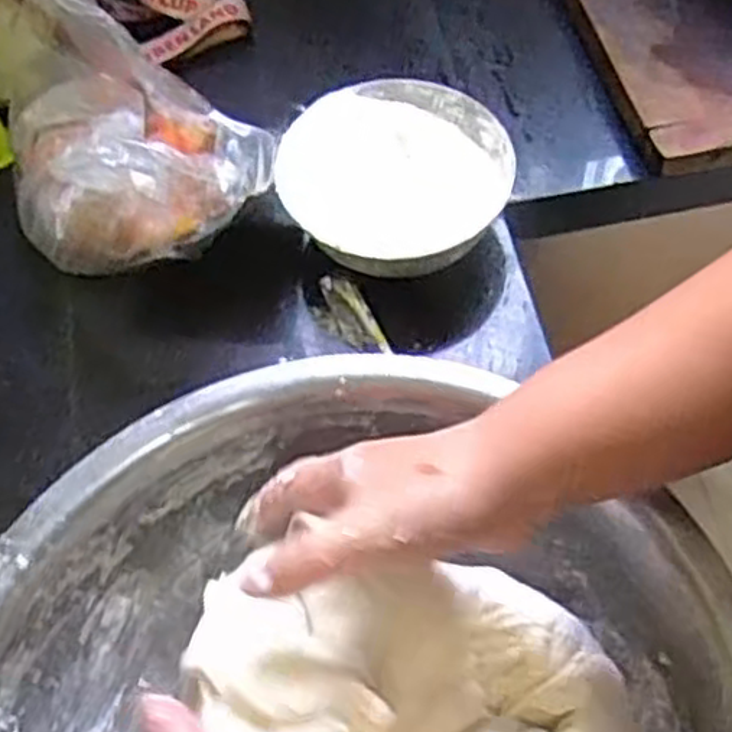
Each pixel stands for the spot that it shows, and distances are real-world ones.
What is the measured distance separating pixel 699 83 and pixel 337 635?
47.0 cm

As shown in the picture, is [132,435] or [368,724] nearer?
[368,724]

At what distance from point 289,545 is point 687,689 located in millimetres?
195

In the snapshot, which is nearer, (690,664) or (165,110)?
(690,664)

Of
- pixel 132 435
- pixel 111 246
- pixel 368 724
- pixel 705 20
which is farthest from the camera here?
pixel 705 20

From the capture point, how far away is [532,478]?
1.134ft

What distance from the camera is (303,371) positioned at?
45.5cm

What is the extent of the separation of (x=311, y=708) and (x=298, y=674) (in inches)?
0.54

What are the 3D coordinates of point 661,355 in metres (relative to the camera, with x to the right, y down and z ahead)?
(0.112, -0.004, 0.340)

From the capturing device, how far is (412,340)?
1.950 ft

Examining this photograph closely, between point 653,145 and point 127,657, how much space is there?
45.1cm

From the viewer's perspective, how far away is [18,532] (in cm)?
43.1

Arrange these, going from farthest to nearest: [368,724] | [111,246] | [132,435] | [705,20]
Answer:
[705,20] → [111,246] → [132,435] → [368,724]

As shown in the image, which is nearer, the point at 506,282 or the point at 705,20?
the point at 506,282

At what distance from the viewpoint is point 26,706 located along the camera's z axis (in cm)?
44.3

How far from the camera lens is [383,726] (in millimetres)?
383

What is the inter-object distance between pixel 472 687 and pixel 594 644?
0.213 ft

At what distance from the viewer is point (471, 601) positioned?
0.44 metres

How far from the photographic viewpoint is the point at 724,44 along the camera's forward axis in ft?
2.20

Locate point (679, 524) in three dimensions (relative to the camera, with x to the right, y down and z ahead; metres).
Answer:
(0.141, 0.071, 0.410)

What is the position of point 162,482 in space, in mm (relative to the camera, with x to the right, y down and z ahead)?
(-94, 54, 463)

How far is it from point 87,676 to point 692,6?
0.62 m

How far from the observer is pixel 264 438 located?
47.6 centimetres
